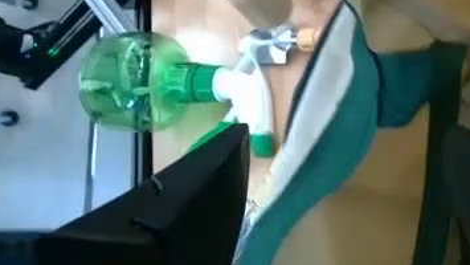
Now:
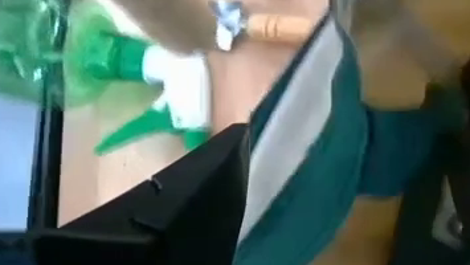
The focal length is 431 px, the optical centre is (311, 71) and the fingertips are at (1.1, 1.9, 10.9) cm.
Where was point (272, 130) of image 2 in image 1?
[307, 94]
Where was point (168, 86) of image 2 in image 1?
[235, 102]
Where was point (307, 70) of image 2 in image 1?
[331, 43]
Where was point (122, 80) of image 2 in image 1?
[197, 101]
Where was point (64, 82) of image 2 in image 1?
[151, 110]
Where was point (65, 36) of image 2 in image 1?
[149, 71]
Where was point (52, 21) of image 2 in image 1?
[137, 60]
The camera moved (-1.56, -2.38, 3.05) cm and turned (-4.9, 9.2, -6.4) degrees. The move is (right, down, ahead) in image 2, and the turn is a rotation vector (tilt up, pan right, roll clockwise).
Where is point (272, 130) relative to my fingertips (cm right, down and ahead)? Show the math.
Same point in image 1: (307, 94)
Lens distortion: small
Corrected for the turn = (307, 94) rotated by (4.9, -9.2, 6.4) degrees = (237, 53)
Shift in y = 53 - 130 = -77 px
Pixels from centre = 53 - 71 = -18 px
Depth = (focal length * move down - pixels from centre * move ahead) / shift = (431 * (-2.38) - (-18) * 3.05) / (-77) = (-1025.78 - (-54.9)) / (-77) = -970.88 / (-77) = 12.6 cm
Right of the camera = (x - centre x) * depth / focal length = (272 - 311) * 12.6 / 431 = -1.1 cm
Down from the camera = (y - centre y) * depth / focal length = (130 - 71) * 12.6 / 431 = 1.7 cm
From the fingertips = (right, down, depth) - fingertips = (-1.1, 1.7, 12.6) - (1.1, 1.9, 10.9) = (-2.2, -0.2, 1.7) cm
Between the fingers? no
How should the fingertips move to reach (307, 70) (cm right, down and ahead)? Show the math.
Same point in image 1: (331, 43)
Lens distortion: small
Corrected for the turn = (331, 43) rotated by (4.9, -9.2, 6.4) degrees = (267, 4)
Shift in y = 4 - 70 = -66 px
Pixels from centre = 4 - 71 = -67 px
Depth = (focal length * move down - pixels from centre * move ahead) / shift = (431 * (-2.38) - (-67) * 3.05) / (-66) = (-1025.78 - (-204.35)) / (-66) = -821.43 / (-66) = 12.4 cm
Right of the camera = (x - centre x) * depth / focal length = (307 - 311) * 12.4 / 431 = -0.1 cm
Down from the camera = (y - centre y) * depth / focal length = (70 - 71) * 12.4 / 431 = 0.0 cm
From the fingertips = (right, down, depth) - fingertips = (-0.1, 0.0, 12.4) - (1.1, 1.9, 10.9) = (-1.2, -1.9, 1.5) cm
Between the fingers? no
